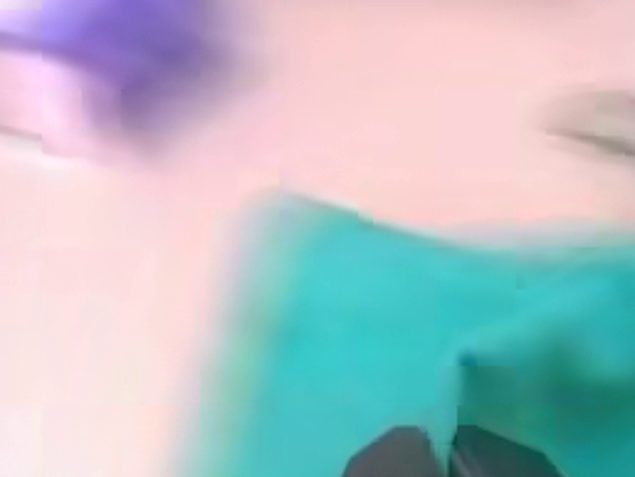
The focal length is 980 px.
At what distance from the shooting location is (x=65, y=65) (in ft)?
1.68

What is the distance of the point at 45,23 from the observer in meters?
0.52

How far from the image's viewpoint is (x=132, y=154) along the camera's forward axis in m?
0.52

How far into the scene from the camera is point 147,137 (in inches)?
20.61

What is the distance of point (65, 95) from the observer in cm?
52.8
